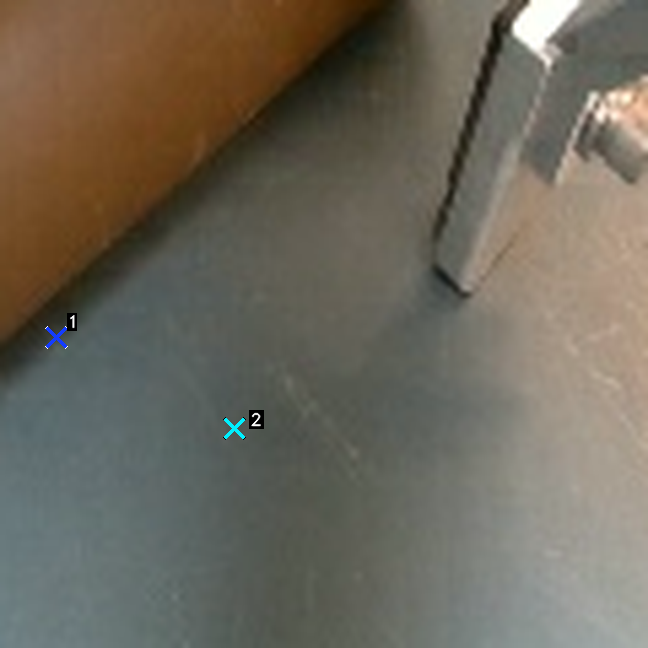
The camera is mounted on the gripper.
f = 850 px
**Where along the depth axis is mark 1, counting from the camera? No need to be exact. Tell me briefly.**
About 128 millimetres.

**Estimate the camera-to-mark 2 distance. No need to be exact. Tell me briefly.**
The depth is 124 millimetres.

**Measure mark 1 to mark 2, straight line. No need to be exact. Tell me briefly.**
They're about 30 millimetres apart.

